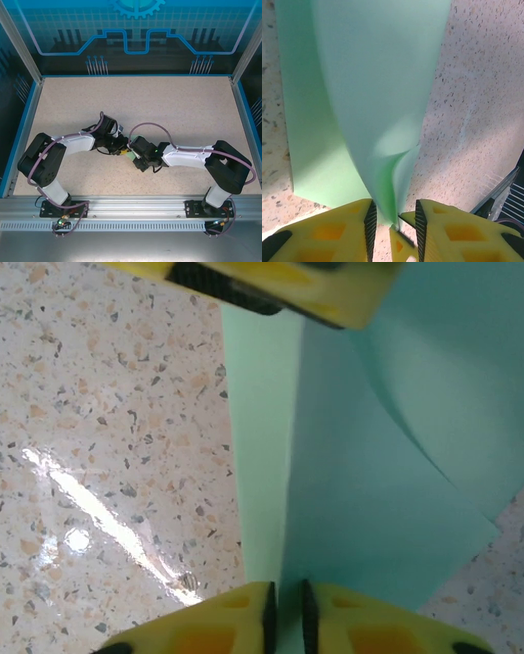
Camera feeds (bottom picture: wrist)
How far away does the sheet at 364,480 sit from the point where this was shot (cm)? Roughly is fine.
Estimated at 10 centimetres.

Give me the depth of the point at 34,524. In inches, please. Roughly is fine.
5 inches or so.

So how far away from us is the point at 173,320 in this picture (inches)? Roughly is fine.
Roughly 4 inches.

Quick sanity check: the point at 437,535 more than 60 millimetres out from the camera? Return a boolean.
true

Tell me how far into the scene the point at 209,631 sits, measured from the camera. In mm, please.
About 72 millimetres.

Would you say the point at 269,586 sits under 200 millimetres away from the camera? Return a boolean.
true

